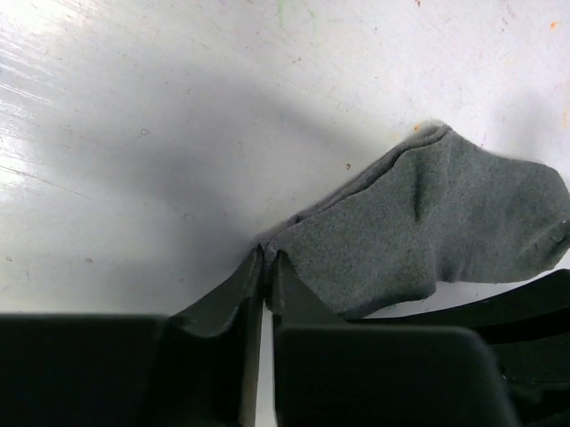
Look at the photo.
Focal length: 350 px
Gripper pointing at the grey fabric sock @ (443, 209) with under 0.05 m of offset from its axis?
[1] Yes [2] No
2
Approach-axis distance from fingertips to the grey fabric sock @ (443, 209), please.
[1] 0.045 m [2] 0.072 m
1
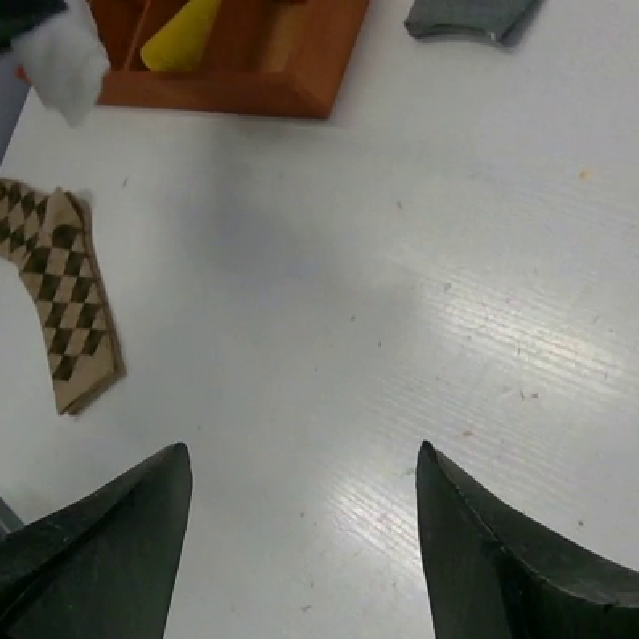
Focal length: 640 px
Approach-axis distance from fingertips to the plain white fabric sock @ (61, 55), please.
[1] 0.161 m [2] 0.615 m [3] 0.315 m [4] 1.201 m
3
